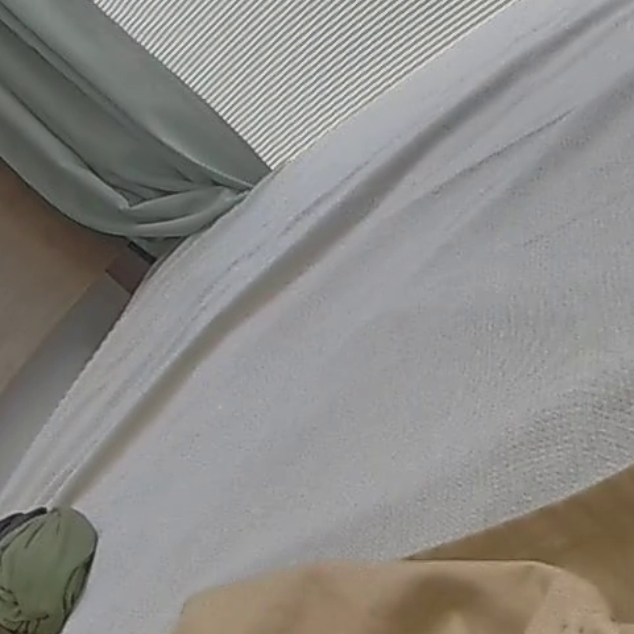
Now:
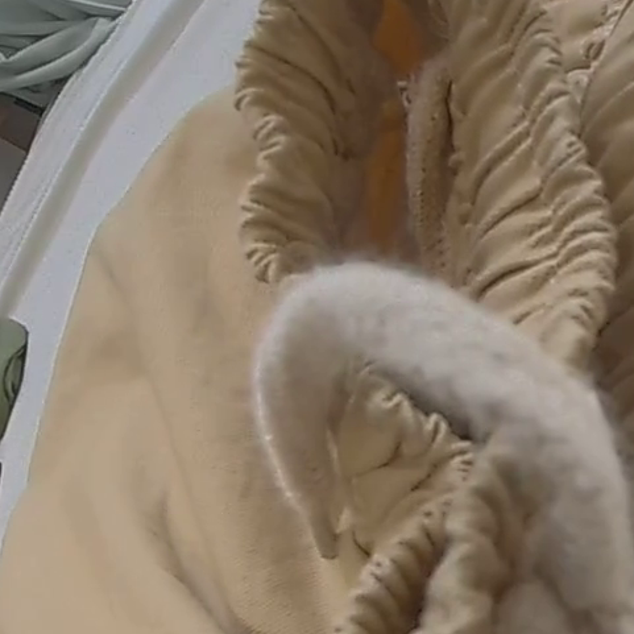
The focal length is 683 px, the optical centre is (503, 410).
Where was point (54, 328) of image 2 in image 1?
[128, 559]
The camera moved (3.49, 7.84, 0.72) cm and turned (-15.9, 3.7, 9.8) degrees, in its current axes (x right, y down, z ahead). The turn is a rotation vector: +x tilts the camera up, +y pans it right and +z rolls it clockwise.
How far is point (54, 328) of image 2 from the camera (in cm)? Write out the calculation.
In image 1: (128, 559)
Lens distortion: too large to triangulate
Depth ≈ 39.0 cm
